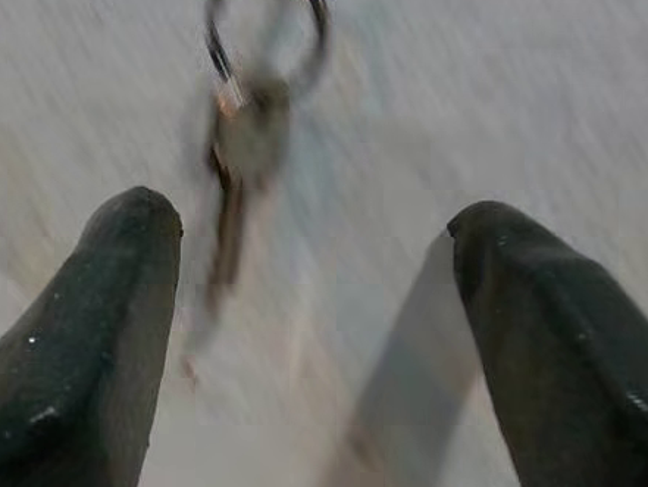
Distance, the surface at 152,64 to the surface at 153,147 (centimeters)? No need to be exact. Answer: 2 centimeters
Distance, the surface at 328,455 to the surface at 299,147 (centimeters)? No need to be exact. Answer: 7 centimeters
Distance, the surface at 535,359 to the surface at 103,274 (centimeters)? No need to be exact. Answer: 5 centimeters
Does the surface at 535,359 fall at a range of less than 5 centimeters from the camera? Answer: no
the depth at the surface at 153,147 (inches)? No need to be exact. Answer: 5 inches
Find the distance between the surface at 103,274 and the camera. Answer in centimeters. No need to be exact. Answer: 7 centimeters
